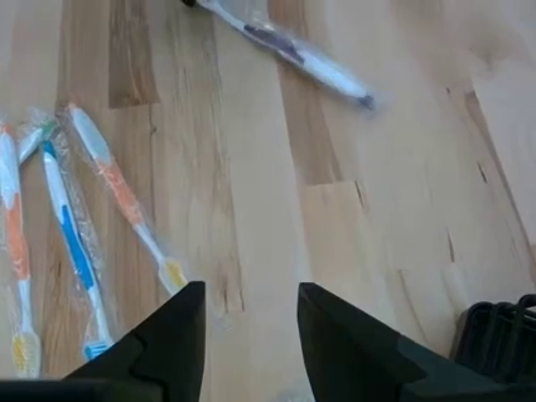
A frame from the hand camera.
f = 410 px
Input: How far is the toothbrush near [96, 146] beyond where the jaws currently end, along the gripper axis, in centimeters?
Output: 20.3
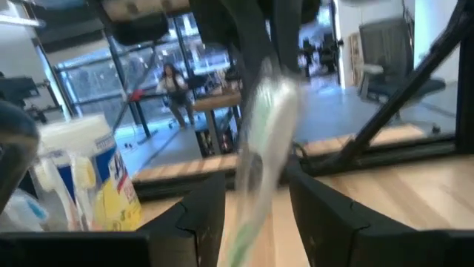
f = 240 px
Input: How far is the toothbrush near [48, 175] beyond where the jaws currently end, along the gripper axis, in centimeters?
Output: 11.9
